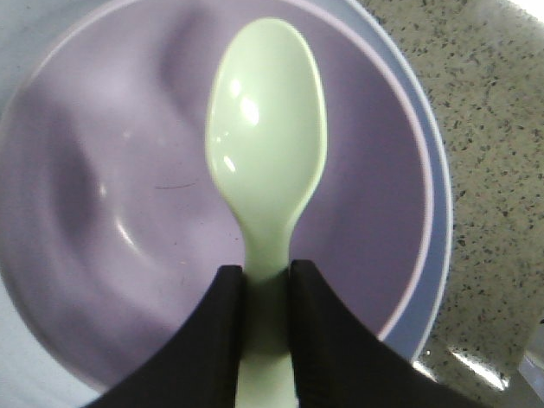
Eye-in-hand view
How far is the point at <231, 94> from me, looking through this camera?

Approximately 4.9 in

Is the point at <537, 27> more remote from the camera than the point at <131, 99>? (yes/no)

Yes

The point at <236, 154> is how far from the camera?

Approximately 4.8 in

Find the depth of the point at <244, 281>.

Approximately 4.5 in

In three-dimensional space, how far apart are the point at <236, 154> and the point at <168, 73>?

Approximately 2.3 in

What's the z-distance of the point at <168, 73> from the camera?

Approximately 6.3 in

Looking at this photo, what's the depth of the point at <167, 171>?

Approximately 6.9 in

